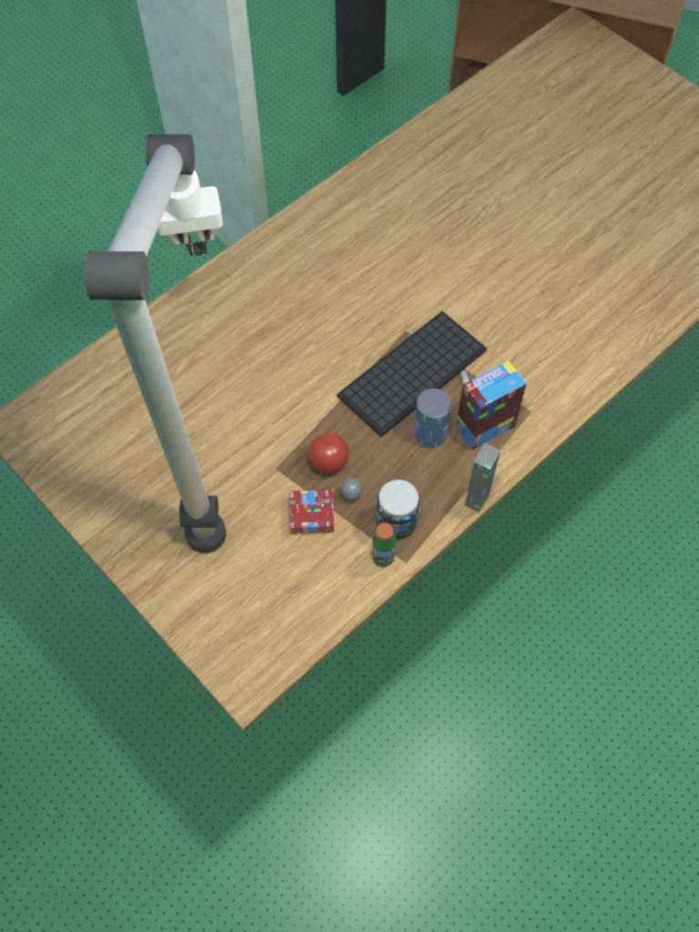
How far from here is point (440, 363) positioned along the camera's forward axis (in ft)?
6.911

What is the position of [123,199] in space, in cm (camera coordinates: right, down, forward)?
(-74.7, -87.9, 342.2)

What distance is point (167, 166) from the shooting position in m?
1.442

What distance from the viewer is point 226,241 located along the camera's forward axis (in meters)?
3.310

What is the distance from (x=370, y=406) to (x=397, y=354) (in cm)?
13.4

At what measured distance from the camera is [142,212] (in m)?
1.309

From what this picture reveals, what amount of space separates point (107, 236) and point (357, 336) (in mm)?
1508

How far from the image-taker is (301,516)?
193.4 centimetres

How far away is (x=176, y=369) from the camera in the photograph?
2.124 m

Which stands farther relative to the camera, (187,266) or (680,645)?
(187,266)

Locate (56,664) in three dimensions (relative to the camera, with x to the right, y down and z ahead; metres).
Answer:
(-0.758, 0.515, 2.686)

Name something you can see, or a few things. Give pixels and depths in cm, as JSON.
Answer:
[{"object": "box", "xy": [311, 511], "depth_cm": 193.9}, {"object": "can", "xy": [432, 417], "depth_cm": 192.9}]

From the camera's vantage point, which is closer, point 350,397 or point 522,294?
point 350,397

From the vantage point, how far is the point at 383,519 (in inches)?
74.19

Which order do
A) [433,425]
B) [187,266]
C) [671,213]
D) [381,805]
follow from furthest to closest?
[187,266] → [381,805] → [671,213] → [433,425]

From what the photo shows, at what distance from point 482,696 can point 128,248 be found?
1756mm

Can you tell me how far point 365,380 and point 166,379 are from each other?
2.399ft

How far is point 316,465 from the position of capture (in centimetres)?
196.5
